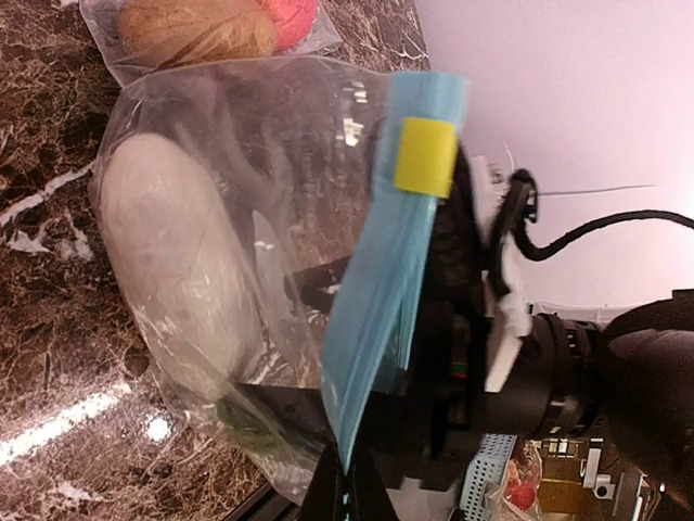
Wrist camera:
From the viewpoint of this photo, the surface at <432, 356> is 0.130 metres away.
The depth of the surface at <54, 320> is 0.135 metres.
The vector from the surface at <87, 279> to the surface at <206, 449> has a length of 0.125 metres.
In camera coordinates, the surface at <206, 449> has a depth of 0.201 metres.
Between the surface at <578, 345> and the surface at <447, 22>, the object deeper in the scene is the surface at <447, 22>.
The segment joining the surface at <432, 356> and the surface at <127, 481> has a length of 0.171 metres.
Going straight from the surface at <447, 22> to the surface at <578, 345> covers 0.719 metres.
